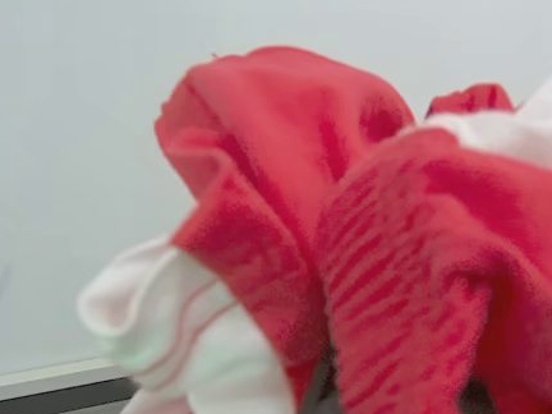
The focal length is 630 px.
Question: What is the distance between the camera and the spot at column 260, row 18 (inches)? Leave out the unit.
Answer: 22.1

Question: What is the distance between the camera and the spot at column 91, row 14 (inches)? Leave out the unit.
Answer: 21.1

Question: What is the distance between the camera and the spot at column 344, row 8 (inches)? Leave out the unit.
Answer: 22.3

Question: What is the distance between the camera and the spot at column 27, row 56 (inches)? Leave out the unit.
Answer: 21.5

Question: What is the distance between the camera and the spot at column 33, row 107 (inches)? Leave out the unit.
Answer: 22.3

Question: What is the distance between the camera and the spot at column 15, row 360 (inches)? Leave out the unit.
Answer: 27.8

